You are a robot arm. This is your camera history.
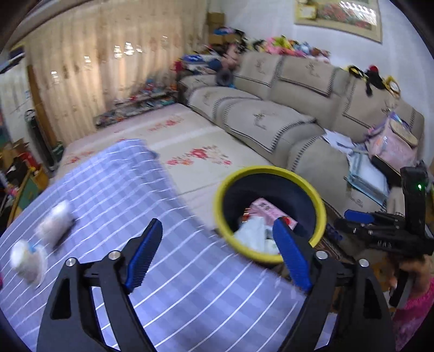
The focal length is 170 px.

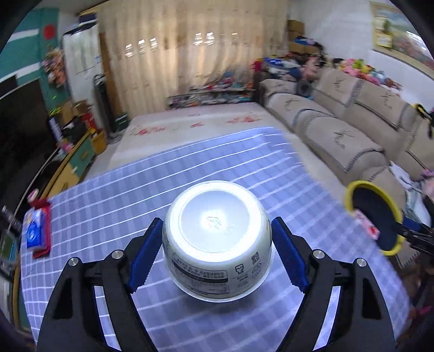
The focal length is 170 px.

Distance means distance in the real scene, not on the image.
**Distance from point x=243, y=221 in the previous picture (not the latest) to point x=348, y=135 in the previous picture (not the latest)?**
115.2 cm.

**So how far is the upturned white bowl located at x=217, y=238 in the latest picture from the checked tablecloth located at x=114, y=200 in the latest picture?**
23.4 cm.

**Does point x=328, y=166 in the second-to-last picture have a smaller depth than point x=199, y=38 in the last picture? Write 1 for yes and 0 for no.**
1

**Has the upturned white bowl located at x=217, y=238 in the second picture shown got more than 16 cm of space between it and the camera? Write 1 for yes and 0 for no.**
0

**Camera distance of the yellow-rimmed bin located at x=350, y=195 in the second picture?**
29.9 cm.

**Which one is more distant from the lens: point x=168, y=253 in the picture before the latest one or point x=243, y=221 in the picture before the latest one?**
Point x=243, y=221 in the picture before the latest one.

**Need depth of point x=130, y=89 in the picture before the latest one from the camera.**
207.6 cm.

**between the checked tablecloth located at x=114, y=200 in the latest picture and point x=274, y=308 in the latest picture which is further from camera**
The checked tablecloth located at x=114, y=200 in the latest picture.

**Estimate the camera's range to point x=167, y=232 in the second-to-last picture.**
21.5 cm.

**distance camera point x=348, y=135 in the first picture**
93.5 cm.

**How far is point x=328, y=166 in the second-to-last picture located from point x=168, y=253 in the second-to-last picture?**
86.6 cm.

